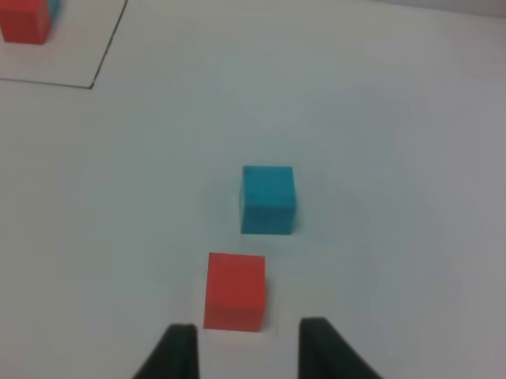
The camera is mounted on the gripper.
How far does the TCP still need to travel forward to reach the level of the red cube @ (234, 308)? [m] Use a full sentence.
In the pointing direction, the distance still to close between the jaws and the red cube @ (234, 308) is 0.207 meters.
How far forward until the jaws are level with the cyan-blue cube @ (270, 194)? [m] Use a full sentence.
The approach-axis offset between the TCP and the cyan-blue cube @ (270, 194) is 0.286 meters.
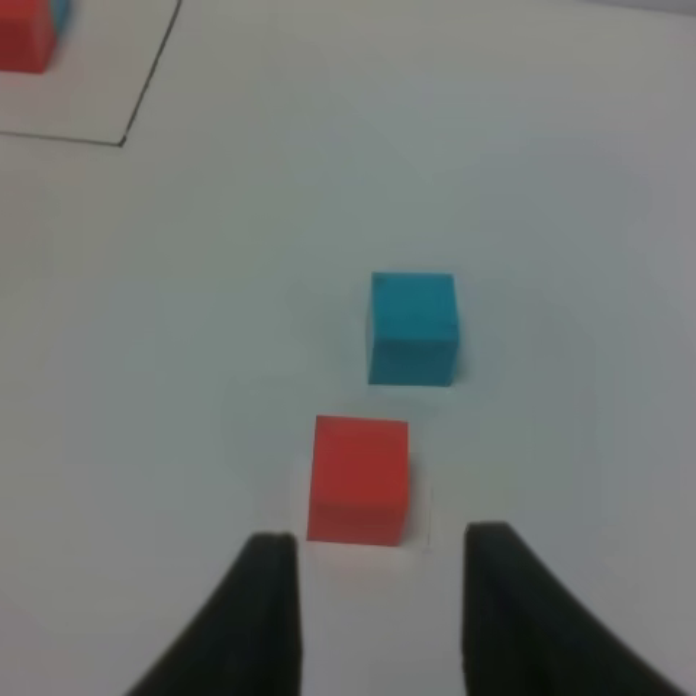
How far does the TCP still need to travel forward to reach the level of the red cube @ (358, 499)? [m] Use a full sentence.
In the pointing direction, the distance still to close between the jaws and the red cube @ (358, 499) is 0.207 meters.
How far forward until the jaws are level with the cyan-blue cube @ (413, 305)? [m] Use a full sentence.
The approach-axis offset between the TCP and the cyan-blue cube @ (413, 305) is 0.293 meters.
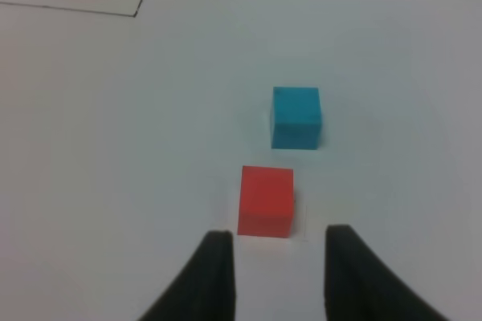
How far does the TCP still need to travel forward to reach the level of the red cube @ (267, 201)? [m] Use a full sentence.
In the pointing direction, the distance still to close between the jaws and the red cube @ (267, 201) is 0.214 meters.
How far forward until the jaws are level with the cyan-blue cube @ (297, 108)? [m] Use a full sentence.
The approach-axis offset between the TCP and the cyan-blue cube @ (297, 108) is 0.290 meters.
